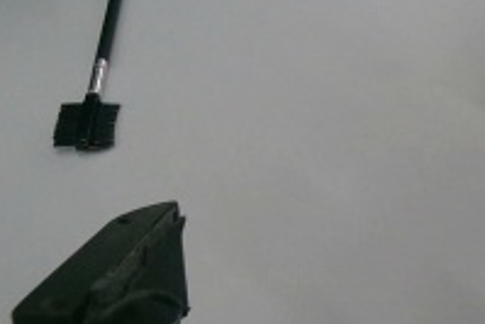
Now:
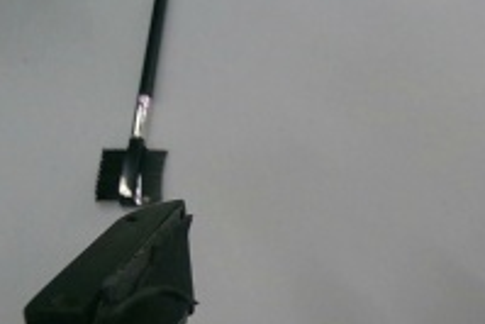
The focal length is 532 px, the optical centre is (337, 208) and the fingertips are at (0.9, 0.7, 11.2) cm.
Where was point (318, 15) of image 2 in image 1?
out of view
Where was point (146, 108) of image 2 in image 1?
[102, 69]
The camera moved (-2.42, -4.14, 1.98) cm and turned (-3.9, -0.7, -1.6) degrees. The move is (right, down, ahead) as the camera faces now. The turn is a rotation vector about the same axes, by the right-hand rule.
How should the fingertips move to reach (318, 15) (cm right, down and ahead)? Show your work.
In image 1: out of view, so can't triangulate
Depth ≈ 23.7 cm
Right of the camera = (x − centre x) × depth / focal length = (318 − 337) × 23.7 / 532 = -0.8 cm
Down from the camera = (y − centre y) × depth / focal length = (15 − 208) × 23.7 / 532 = -8.6 cm
Offset = (right, down, depth) − fingertips = (-0.8, -8.6, 23.7) − (0.9, 0.7, 11.2) = (-1.7, -9.3, 12.5) cm
Is that point where the fingertips would close? no
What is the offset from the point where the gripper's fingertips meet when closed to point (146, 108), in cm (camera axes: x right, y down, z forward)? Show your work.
In image 1: (102, 69)
Lens distortion: small
Without the rotation = (102, 69) rotated by (3.9, 0.7, 1.6) degrees = (109, 24)
Parallax in y = 24 − 108 = -84 px
Pixels from centre = 24 − 208 = -184 px
Depth = (focal length × move down − pixels from centre × move ahead) / parallax = (532 × (-4.14) − (-184) × 1.98) / (-84) = (-2202.48 − (-364.32)) / (-84) = -1838.16 / (-84) = 21.9 cm
Right of the camera = (x − centre x) × depth / focal length = (146 − 337) × 21.9 / 532 = -7.9 cm
Down from the camera = (y − centre y) × depth / focal length = (108 − 208) × 21.9 / 532 = -4.1 cm
Offset = (right, down, depth) − fingertips = (-7.9, -4.1, 21.9) − (0.9, 0.7, 11.2) = (-8.8, -4.8, 10.7) cm
Is that point where the fingertips would close? no
